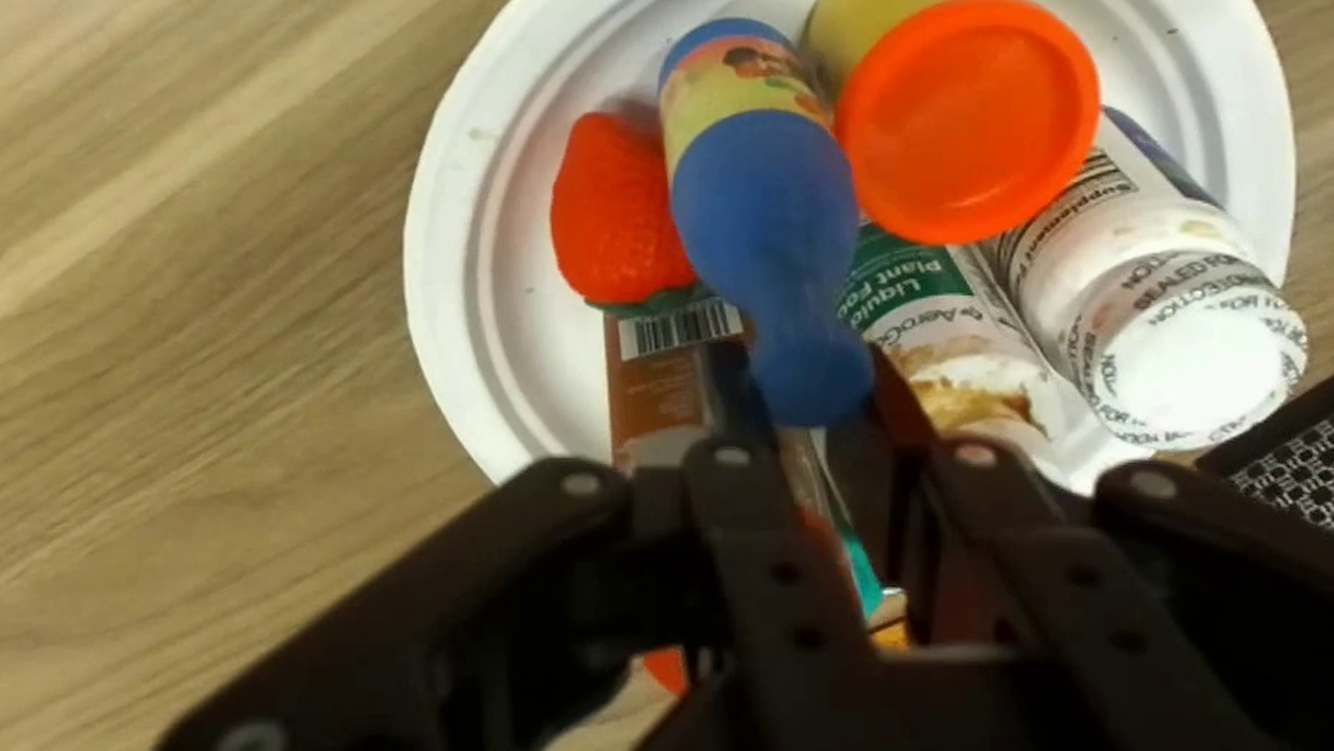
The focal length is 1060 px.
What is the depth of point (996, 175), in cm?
21.2
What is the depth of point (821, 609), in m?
0.093
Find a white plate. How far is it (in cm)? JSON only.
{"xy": [447, 219], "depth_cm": 25.3}
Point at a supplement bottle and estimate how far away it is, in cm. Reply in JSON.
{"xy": [1158, 320], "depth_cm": 19.7}
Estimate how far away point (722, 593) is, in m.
0.096
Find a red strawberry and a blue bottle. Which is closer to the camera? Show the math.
Red strawberry: pixel (614, 212), depth ~ 24.2 cm
Blue bottle: pixel (764, 190), depth ~ 17.5 cm
Comparison: 17.5 < 24.2
Closer to the camera: blue bottle
